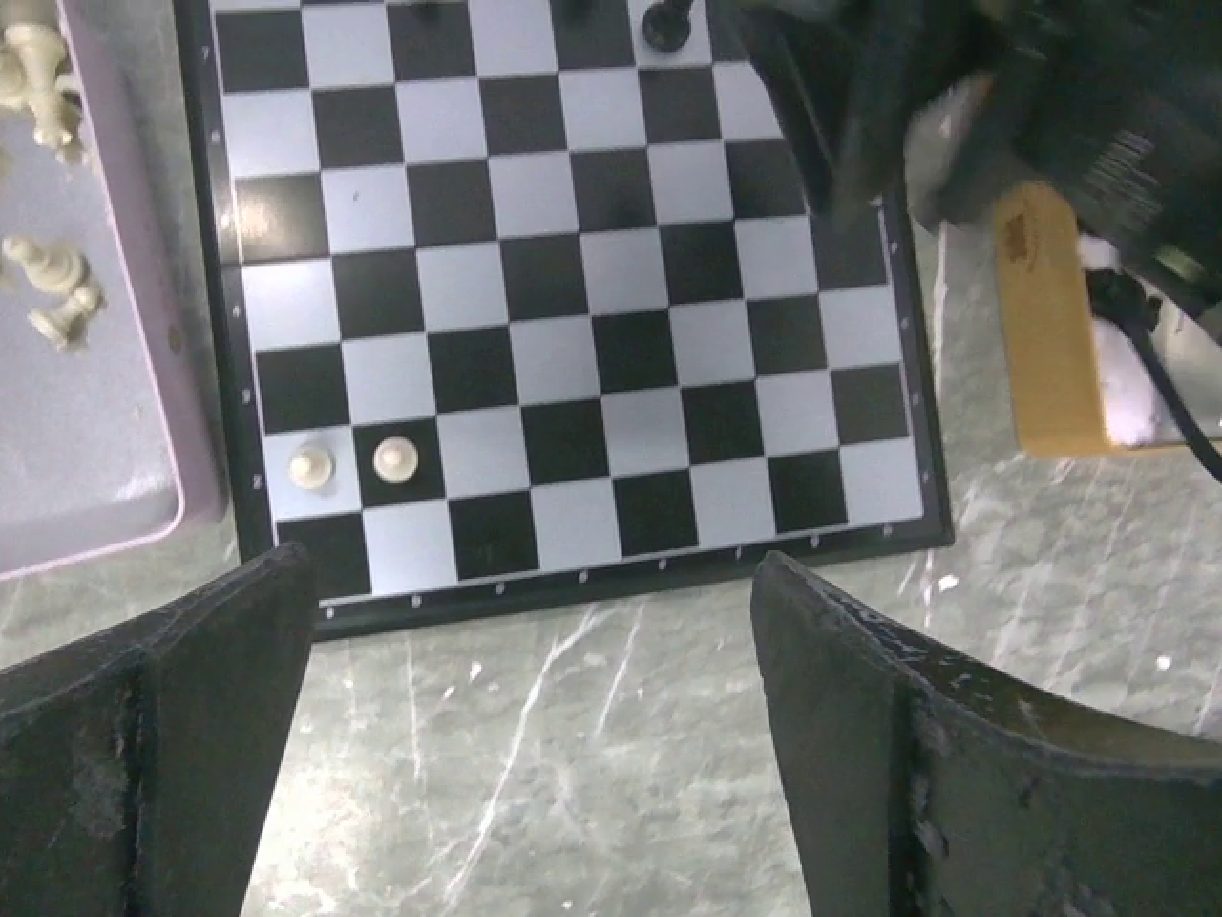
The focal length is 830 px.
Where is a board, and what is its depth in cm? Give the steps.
Pixel: (535, 285)
Edges: (217, 322), (909, 242)
Apparent size = √((909 − 217)² + (322 − 242)²) = 697 px
Real size ≈ 27.6 cm
Distance = focal length × real size ÷ apparent size = 830 × 27.6 ÷ 697 = 32.9 cm
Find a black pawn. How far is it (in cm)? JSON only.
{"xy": [659, 37], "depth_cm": 32.6}
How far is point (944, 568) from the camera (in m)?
0.356
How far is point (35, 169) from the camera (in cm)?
30.8
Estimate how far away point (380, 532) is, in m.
0.308
